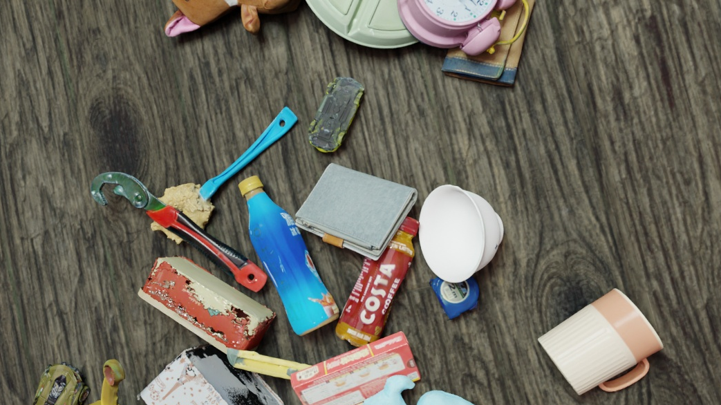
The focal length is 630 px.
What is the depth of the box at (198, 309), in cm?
84.8
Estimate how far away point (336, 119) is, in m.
0.82
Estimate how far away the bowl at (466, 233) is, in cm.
77.6
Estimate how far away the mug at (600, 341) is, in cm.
74.3
